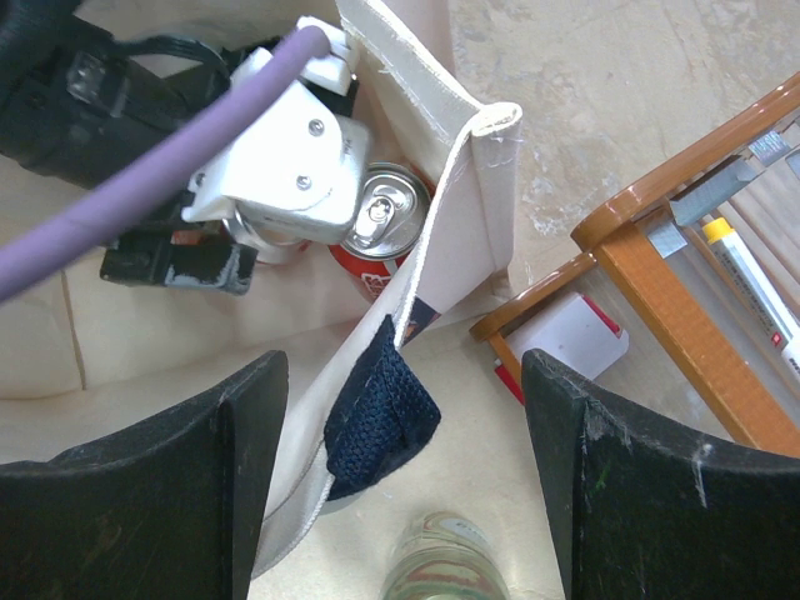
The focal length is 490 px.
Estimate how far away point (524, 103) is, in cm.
39.1
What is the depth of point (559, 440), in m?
0.113
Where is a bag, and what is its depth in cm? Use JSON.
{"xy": [95, 353], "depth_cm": 36.5}
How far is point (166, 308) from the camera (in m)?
0.369
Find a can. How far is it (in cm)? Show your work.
Pixel: (395, 199)
Endpoints: (356, 279), (409, 170)
Apparent size = √((409 − 356)² + (279 − 170)²) = 121 px
Actual size ≈ 6.4 cm
Depth = focal length × actual size / apparent size = 490 × 6.4 / 121 = 25.9 cm
